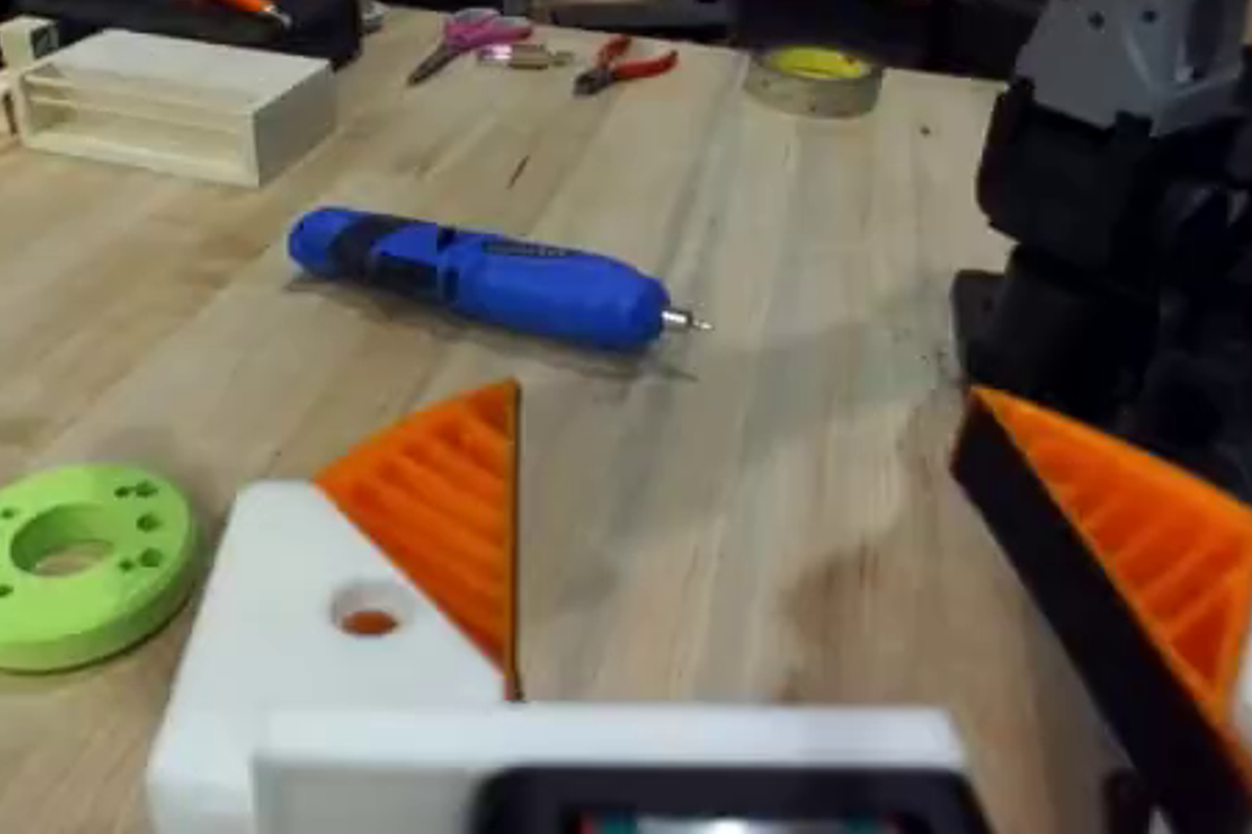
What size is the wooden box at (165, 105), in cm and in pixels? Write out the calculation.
True span ≈ 21.1 cm
Edges: (16, 84), (330, 129)
Span in the image = √((330 - 16)² + (129 - 84)²) = 317 px
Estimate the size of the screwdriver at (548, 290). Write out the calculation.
True span ≈ 22.8 cm
Edges: (291, 233), (712, 327)
Span in the image = √((712 - 291)² + (327 - 233)²) = 431 px
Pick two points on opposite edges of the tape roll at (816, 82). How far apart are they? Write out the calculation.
True span ≈ 10.3 cm
Edges: (747, 82), (880, 82)
Span in the image = 880 - 747 = 133 px
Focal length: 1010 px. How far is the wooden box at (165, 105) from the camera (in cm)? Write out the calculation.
Depth = focal length · true span / span in the image = 1010 · 21.1 / 317 = 67.2 cm
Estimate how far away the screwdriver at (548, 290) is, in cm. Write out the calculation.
Depth = focal length · true span / span in the image = 1010 · 22.8 / 431 = 53.4 cm
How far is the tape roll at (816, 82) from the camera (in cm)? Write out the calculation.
Depth = focal length · true span / span in the image = 1010 · 10.3 / 133 = 78.2 cm
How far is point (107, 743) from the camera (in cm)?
31.6
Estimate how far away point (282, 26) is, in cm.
73.9
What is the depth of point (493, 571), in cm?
15.0
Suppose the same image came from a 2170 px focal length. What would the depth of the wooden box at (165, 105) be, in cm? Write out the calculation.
Depth = focal length · true span / span in the image = 2170 · 21.1 / 317 = 144.4 cm
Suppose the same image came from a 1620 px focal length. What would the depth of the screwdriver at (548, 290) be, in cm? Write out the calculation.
Depth = focal length · true span / span in the image = 1620 · 22.8 / 431 = 85.7 cm
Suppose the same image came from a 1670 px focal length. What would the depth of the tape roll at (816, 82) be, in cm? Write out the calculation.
Depth = focal length · true span / span in the image = 1670 · 10.3 / 133 = 129.3 cm
